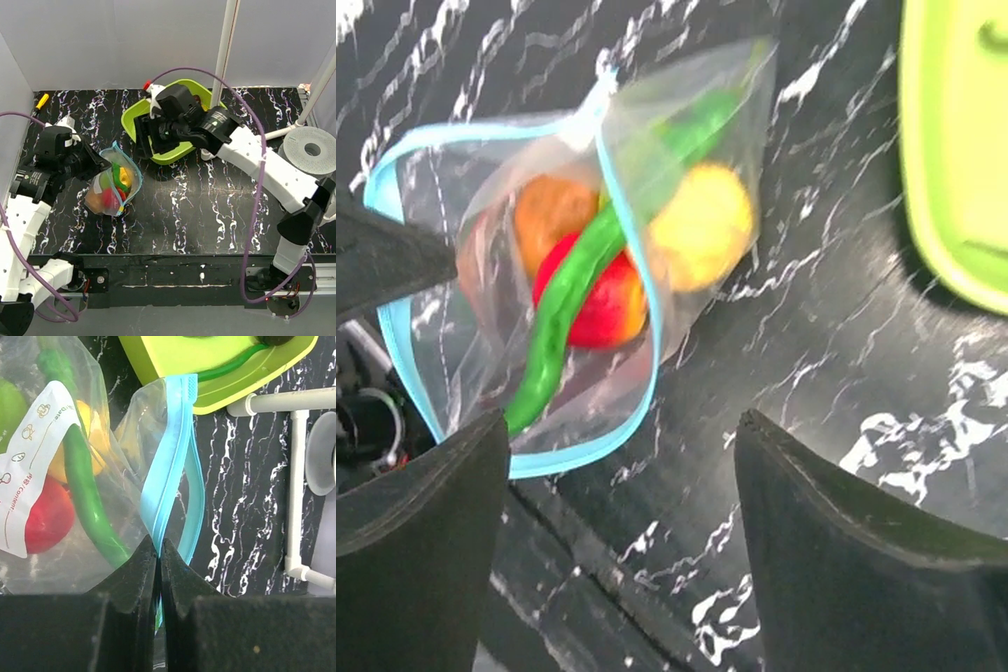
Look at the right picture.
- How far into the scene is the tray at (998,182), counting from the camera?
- The tray at (998,182) is at a depth of 361 millimeters.
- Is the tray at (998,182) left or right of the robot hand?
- From the hand's current position, the tray at (998,182) is to the right.
